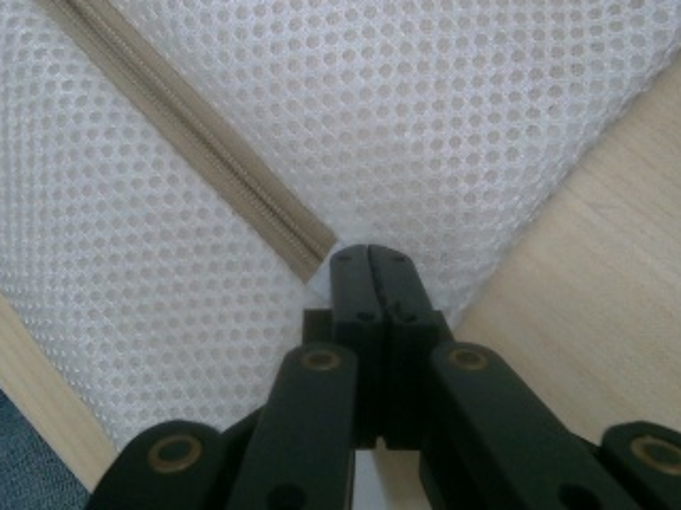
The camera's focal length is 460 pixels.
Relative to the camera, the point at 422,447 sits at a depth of 0.075 meters.
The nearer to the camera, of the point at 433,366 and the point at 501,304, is the point at 433,366.
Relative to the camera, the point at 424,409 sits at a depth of 0.072 meters.
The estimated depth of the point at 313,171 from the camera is 0.112 meters.
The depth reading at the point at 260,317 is 0.112 meters.
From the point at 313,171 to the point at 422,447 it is 0.066 meters.
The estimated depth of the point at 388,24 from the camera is 0.111 meters.
